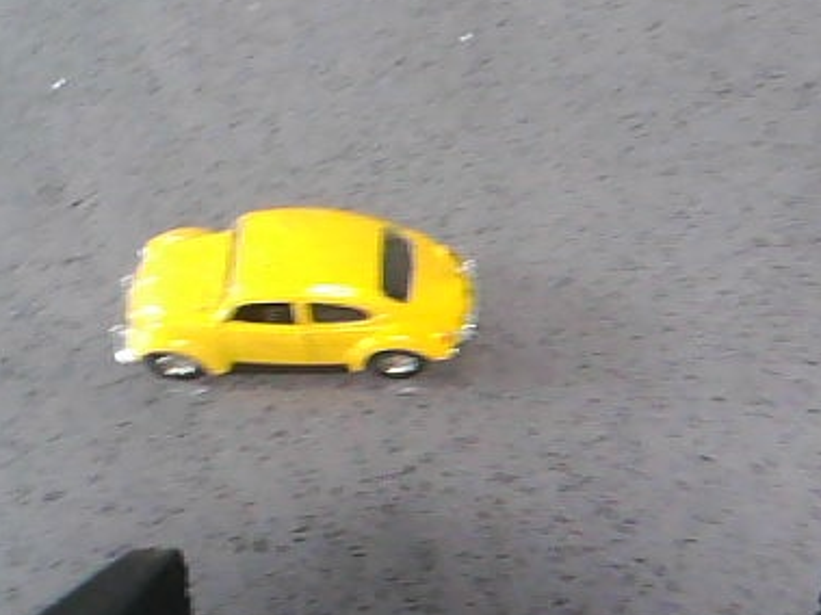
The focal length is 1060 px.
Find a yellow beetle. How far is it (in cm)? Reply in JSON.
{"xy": [347, 291], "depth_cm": 31.2}
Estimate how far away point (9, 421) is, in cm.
33.2
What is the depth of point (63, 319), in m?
0.35
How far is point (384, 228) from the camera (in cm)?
32.7
